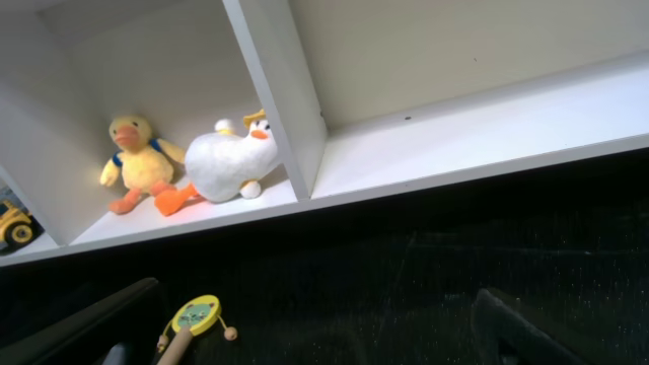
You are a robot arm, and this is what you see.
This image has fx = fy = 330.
The forward distance from the fingertips along the approach axis to the rattle is 151 millimeters.
The TCP must translate sideways to align with the yellow duck, by 252 millimeters left.
To line the gripper up with the rattle, it should move 130 millimeters left and 199 millimeters down.
